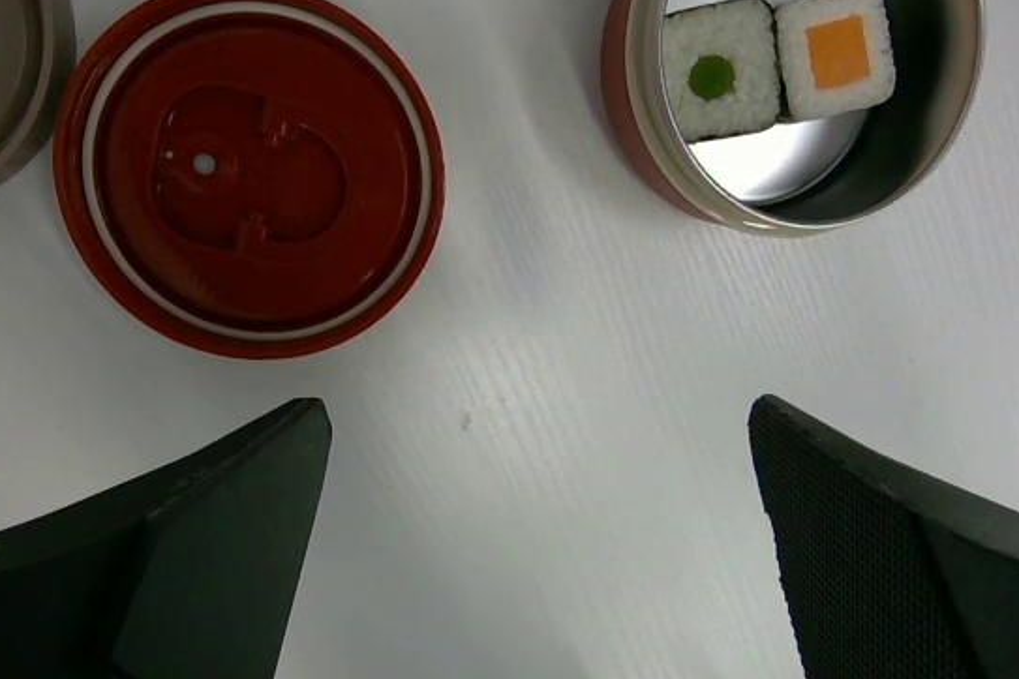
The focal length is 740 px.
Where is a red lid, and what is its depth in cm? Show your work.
Pixel: (248, 160)
Opposite edges: (55, 169), (441, 169)
Span in pixels = 441 - 55 = 386 px
Actual span ~ 11.8 cm
Distance from the camera = focal length * actual span / span in pixels = 740 * 11.8 / 386 = 22.6 cm
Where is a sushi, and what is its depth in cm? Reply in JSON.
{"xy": [832, 34], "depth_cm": 24.2}
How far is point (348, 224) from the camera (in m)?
0.245
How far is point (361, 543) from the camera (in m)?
0.277
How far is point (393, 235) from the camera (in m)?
0.248
